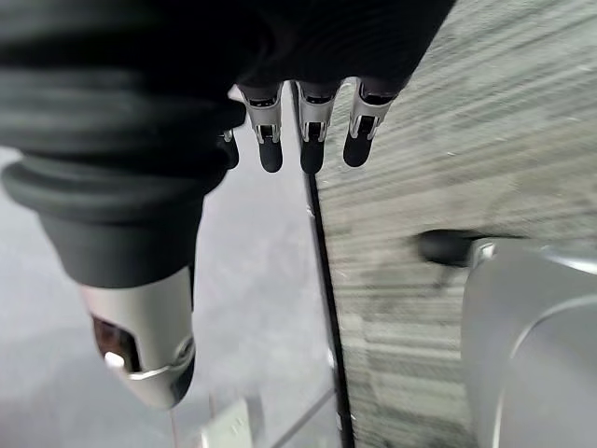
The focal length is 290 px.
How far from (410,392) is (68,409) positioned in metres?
0.672

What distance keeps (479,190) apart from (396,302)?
0.294m

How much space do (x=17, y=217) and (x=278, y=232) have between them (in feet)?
1.328

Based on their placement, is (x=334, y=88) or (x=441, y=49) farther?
(x=441, y=49)

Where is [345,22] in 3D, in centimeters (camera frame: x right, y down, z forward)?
(1.4, -4.9, 6.7)

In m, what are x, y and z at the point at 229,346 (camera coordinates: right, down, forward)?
(-0.088, 0.176, 0.482)

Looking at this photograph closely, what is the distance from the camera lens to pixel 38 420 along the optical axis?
0.936 feet

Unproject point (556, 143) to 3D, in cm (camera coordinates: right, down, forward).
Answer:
(47.9, -16.7, 51.6)

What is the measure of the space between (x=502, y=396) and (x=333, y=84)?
0.180 m

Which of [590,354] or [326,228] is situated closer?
[590,354]

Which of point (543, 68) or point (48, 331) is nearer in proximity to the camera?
point (48, 331)

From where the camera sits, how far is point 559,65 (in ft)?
1.659

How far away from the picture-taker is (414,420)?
0.692 metres

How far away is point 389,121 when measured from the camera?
67.0cm

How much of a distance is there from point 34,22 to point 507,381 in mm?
225

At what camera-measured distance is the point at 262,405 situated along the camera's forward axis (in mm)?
527

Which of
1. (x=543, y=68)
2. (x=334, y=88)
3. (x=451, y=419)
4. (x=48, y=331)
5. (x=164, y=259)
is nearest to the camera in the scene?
(x=164, y=259)

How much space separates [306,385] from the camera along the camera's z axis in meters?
0.630

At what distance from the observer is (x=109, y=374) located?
342 mm

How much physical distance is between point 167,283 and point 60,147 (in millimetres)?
31

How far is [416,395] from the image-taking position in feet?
2.247

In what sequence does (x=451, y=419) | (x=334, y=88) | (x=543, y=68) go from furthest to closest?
(x=451, y=419) > (x=543, y=68) > (x=334, y=88)

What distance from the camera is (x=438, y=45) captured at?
1.997ft
